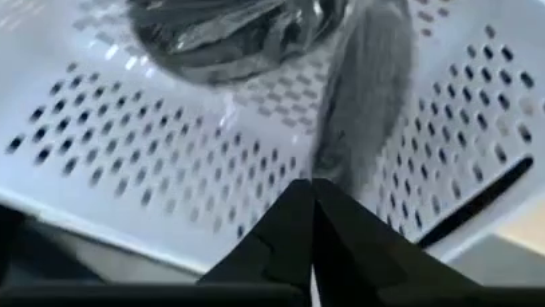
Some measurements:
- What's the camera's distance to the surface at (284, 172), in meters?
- 0.220 meters
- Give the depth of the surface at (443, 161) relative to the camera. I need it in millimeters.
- 180 millimeters
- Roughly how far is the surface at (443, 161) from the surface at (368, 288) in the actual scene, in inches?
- 5.2 inches
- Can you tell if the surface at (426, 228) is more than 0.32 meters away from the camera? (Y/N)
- N
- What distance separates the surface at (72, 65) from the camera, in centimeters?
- 19.7 centimeters
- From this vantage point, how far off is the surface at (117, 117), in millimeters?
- 193 millimeters
